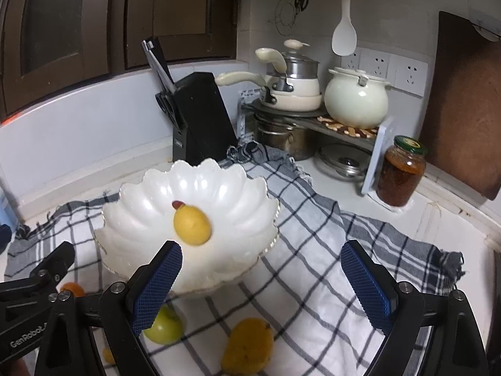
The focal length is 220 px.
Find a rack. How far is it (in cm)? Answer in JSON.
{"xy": [340, 132], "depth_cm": 43.5}
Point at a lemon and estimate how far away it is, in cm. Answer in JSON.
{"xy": [192, 225], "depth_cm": 31.2}
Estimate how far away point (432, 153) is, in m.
0.41
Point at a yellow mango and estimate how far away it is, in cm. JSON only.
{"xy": [247, 346], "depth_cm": 17.3}
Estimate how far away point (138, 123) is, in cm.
47.2
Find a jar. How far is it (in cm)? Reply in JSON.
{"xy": [401, 170], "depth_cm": 37.8}
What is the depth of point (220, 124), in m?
0.51
